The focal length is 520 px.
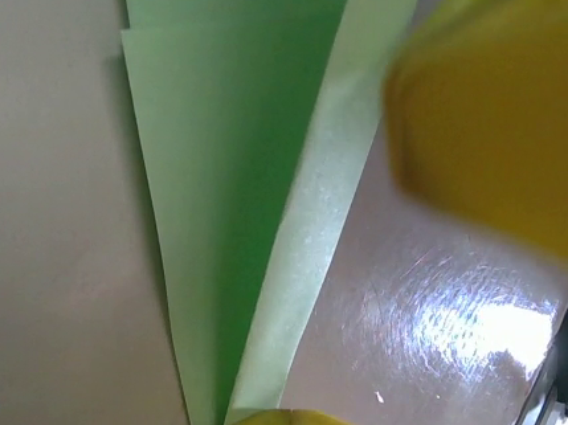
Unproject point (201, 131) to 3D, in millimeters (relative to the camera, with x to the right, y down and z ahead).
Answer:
(-11, -11, 73)

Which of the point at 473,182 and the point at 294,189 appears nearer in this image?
the point at 473,182

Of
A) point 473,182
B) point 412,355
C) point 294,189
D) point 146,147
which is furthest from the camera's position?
point 412,355

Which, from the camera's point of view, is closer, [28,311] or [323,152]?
[28,311]

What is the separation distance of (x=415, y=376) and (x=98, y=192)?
0.108 m

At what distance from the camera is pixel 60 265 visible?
6.1cm

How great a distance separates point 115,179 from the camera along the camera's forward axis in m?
0.065

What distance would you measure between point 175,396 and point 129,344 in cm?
1.3

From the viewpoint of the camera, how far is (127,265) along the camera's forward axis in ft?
0.222

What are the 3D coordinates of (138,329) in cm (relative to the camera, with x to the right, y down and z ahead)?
(-2.0, 1.6, 7.0)

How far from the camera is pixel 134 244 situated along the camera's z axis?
6.8 cm

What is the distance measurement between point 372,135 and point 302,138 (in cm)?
2.3

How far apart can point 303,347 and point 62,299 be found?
0.168 ft

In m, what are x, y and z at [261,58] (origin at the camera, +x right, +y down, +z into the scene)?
(-0.003, -0.023, 0.080)

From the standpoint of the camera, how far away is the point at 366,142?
0.105 metres

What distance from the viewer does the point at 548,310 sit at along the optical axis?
0.812 ft

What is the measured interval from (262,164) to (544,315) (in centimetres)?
21.4

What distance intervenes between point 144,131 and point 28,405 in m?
0.036

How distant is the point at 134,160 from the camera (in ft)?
0.219

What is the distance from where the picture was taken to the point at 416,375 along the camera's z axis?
141 millimetres

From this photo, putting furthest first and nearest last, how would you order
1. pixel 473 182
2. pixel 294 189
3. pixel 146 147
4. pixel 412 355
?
pixel 412 355 → pixel 294 189 → pixel 146 147 → pixel 473 182

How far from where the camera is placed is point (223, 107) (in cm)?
7.5

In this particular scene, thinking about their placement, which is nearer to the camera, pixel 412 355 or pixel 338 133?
pixel 338 133
